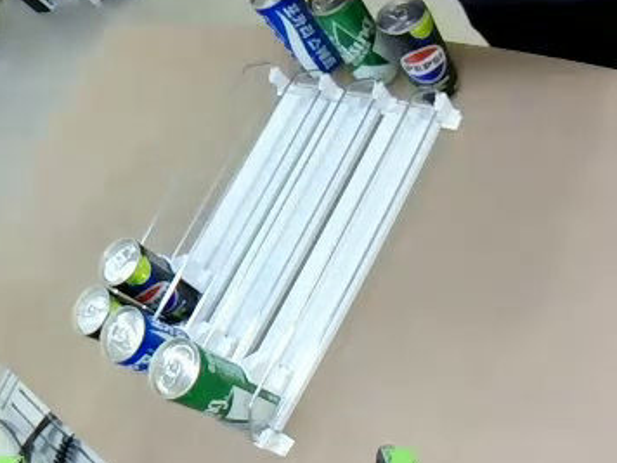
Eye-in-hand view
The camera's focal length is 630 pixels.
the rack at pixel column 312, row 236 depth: 649 mm
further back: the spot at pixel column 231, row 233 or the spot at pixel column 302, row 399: The spot at pixel column 231, row 233
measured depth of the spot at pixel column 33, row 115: 2883 mm
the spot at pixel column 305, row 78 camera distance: 752 mm
